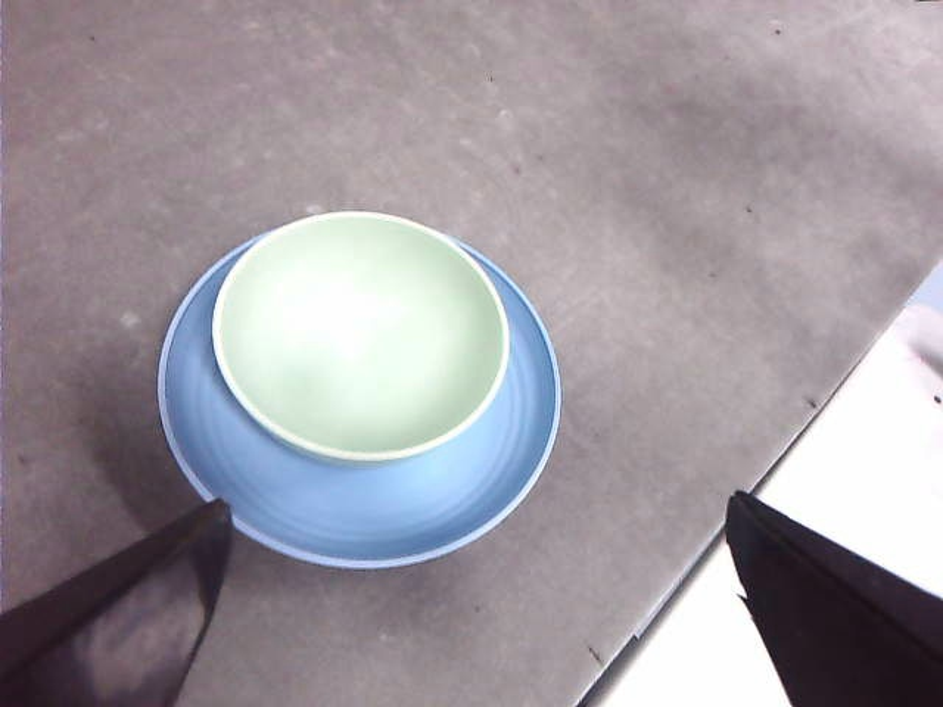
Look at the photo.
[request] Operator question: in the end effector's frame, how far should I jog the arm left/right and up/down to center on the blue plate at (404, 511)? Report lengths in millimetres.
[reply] The alignment correction needed for the blue plate at (404, 511) in the gripper's own frame is 40 millimetres to the left and 117 millimetres down.
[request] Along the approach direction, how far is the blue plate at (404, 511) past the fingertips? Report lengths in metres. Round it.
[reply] 0.18 metres or so.
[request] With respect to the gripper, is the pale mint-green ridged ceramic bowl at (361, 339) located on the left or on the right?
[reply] Left for the pale mint-green ridged ceramic bowl at (361, 339).
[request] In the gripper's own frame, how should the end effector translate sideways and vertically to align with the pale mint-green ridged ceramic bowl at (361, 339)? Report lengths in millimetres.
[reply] In the end effector's frame, pointing the fingers straight at the pale mint-green ridged ceramic bowl at (361, 339) calls for a shift of 69 millimetres to the left and 52 millimetres down.
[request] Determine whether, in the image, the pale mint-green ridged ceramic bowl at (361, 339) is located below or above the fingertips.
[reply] The pale mint-green ridged ceramic bowl at (361, 339) appears above the fingertips in the image.
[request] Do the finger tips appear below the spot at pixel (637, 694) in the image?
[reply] No.
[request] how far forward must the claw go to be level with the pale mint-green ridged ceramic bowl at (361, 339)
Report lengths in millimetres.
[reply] 249 millimetres in the pointing direction.
